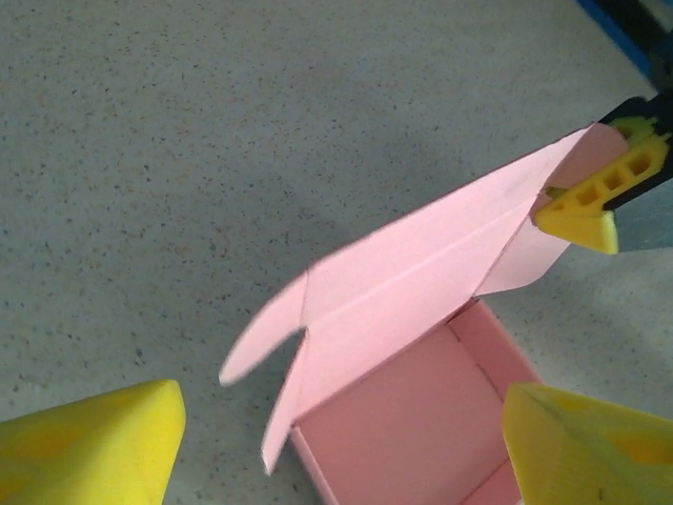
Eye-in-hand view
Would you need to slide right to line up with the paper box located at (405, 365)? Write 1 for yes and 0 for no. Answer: 1
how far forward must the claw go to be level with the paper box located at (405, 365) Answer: Approx. 6.2 in.
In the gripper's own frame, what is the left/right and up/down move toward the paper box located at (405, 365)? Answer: Right: 1.8 in, down: 5.2 in.
